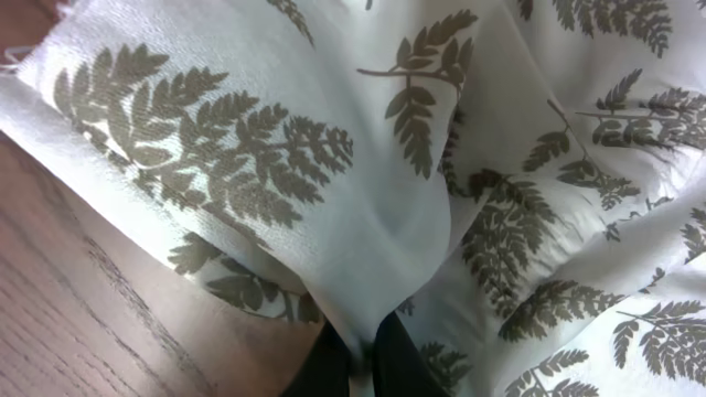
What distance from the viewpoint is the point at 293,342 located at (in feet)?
0.559

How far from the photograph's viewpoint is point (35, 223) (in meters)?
0.148

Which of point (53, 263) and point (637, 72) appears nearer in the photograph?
point (53, 263)

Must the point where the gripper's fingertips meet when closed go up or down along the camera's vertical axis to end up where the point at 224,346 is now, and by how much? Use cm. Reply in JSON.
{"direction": "down", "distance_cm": 3.6}

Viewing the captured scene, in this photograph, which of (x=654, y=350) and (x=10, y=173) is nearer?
(x=10, y=173)

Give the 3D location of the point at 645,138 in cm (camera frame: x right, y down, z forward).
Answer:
(13.8, -2.9, 16.9)

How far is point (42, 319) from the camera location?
0.154 m

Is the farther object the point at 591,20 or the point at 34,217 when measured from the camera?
the point at 591,20

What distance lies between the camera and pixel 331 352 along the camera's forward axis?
0.225 feet

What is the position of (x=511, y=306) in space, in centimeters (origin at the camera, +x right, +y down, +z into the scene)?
(6.6, 4.6, 15.2)

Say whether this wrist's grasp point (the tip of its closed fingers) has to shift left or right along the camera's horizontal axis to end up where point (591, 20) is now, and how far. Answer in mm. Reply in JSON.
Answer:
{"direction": "right", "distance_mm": 113}

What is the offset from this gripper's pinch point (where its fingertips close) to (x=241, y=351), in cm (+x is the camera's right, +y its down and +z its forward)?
(-5.3, 3.8, 7.3)

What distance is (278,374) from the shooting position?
172 mm

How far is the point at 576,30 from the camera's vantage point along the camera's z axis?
0.169 metres

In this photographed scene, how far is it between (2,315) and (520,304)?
22.1 cm

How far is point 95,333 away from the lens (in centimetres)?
15.8

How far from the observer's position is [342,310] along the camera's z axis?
78mm

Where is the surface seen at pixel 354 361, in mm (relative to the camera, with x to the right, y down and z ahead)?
(0, 36, 78)

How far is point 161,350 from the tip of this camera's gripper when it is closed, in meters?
0.117

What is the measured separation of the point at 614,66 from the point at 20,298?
292 mm

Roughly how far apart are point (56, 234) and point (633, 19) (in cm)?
27.6

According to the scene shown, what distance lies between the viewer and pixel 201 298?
0.162 m

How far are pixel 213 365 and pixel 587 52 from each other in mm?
234

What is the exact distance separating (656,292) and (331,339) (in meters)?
0.183

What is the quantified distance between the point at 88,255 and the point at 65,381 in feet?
0.198
